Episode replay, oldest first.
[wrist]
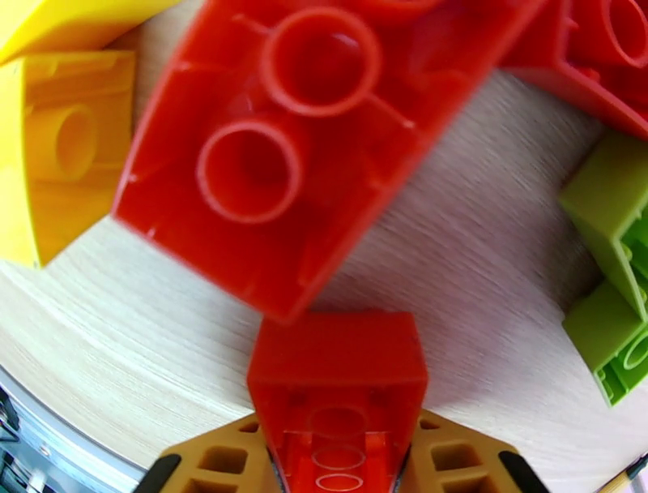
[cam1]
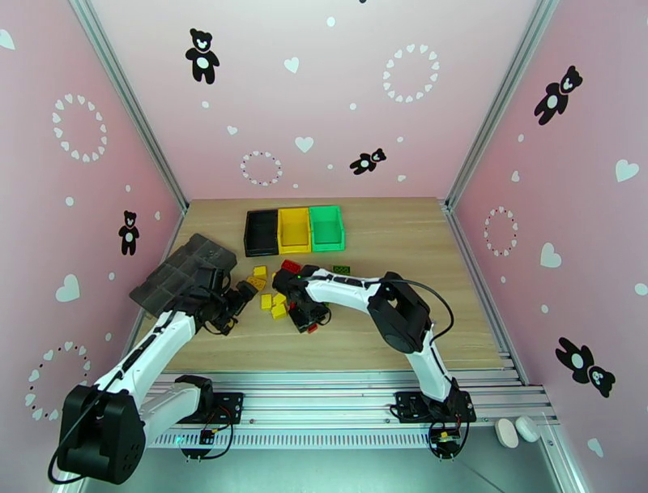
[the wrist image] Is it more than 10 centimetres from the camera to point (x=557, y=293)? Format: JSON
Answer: {"result": false}
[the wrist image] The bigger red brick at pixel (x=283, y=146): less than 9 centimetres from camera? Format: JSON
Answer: {"result": true}
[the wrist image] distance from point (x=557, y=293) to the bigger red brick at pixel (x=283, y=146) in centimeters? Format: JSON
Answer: {"result_cm": 7.5}
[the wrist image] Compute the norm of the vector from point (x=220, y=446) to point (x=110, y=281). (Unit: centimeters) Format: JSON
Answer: {"result_cm": 5.0}
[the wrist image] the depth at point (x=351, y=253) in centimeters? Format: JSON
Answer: {"result_cm": 6.8}
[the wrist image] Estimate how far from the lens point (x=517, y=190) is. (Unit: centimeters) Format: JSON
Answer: {"result_cm": 6.1}
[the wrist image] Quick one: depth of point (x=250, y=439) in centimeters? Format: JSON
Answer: {"result_cm": 7.0}
